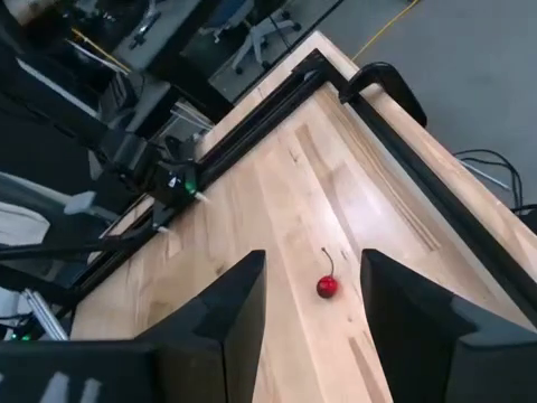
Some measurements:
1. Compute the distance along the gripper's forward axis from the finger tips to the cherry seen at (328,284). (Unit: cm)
23.5cm
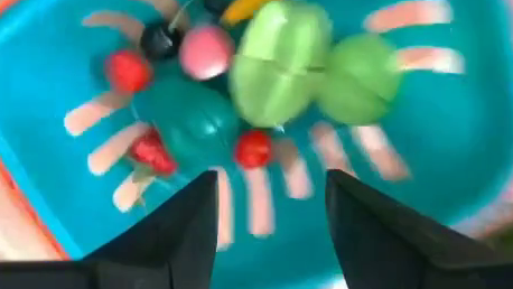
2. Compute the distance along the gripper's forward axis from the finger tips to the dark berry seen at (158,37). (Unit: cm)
12.0cm
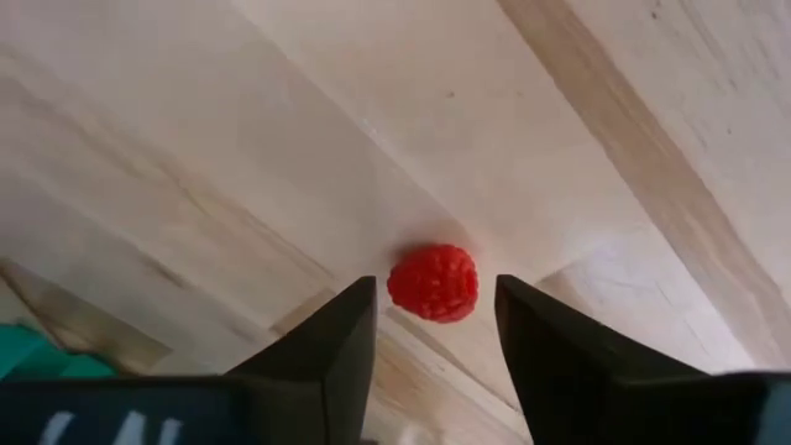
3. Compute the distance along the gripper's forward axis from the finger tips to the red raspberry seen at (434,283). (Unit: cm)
0.7cm
